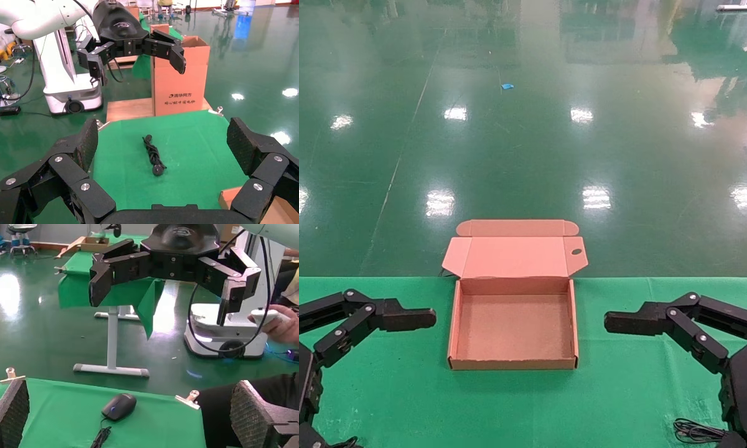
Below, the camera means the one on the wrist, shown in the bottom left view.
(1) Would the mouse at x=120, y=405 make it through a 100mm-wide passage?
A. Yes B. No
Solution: A
